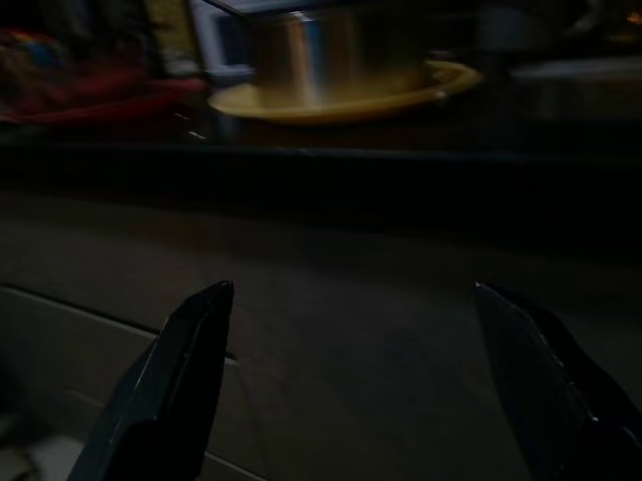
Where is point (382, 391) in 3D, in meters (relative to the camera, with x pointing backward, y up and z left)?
(-0.359, -0.142, -0.053)

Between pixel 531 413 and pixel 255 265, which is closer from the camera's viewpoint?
pixel 531 413

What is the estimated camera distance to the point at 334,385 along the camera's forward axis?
0.382m

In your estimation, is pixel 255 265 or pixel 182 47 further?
pixel 182 47

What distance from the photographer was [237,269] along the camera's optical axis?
14.54 inches

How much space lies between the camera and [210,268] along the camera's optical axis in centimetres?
38.6

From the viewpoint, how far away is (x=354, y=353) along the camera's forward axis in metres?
0.350

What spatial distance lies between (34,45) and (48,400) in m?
0.772

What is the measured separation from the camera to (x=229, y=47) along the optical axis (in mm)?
663

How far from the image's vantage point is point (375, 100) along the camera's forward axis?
27.1 centimetres

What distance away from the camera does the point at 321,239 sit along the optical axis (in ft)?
1.009

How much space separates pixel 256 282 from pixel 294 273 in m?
0.046

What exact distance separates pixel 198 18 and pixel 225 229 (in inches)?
19.47

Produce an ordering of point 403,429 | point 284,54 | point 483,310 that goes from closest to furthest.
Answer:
point 483,310 < point 284,54 < point 403,429

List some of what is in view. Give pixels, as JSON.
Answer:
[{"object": "yellow plate", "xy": [238, 102]}]

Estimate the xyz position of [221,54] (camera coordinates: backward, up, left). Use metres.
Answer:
(-0.671, 0.288, 0.166)

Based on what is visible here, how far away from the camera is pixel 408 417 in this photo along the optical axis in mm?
361

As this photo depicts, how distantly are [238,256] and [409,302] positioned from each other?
6.08 inches
